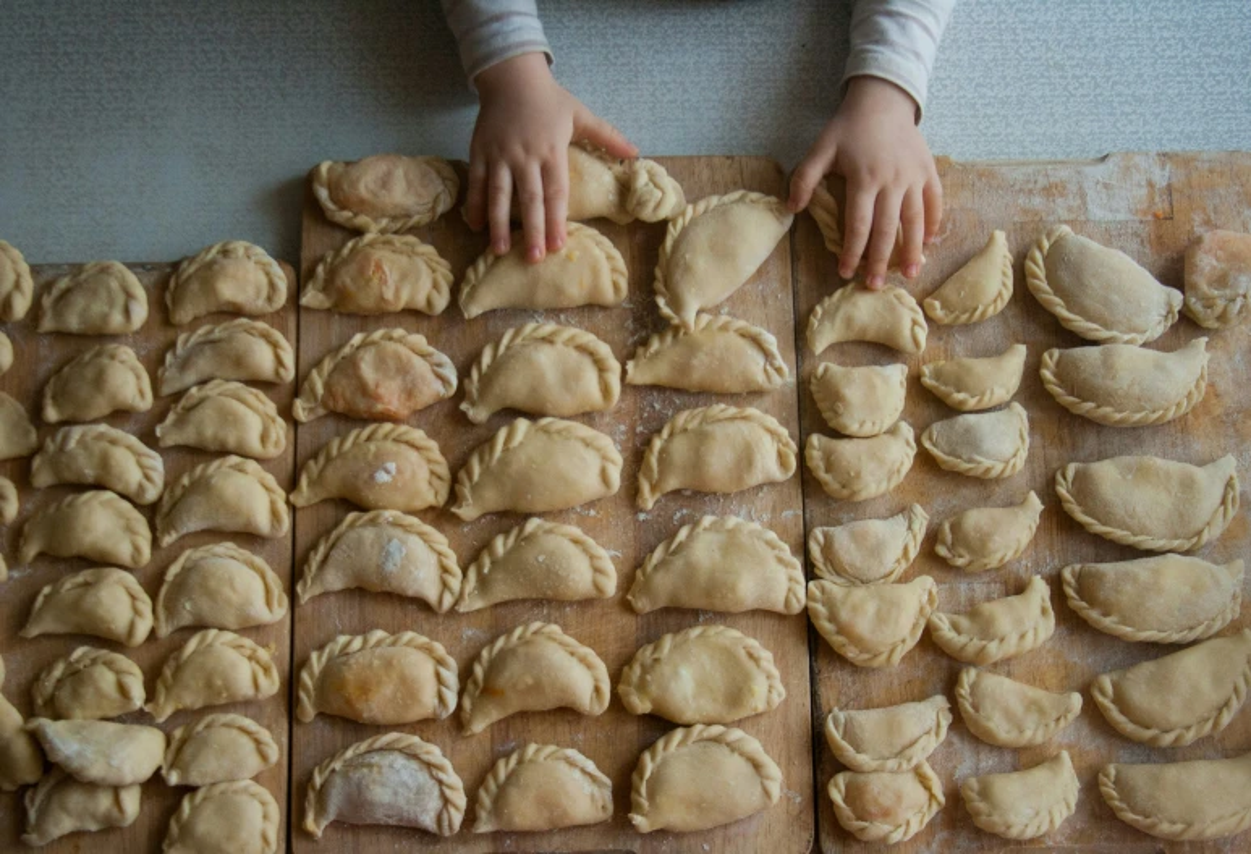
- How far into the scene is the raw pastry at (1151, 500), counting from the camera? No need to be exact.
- Estimated at 99 cm.
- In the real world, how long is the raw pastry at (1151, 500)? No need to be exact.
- That's around 10 cm.
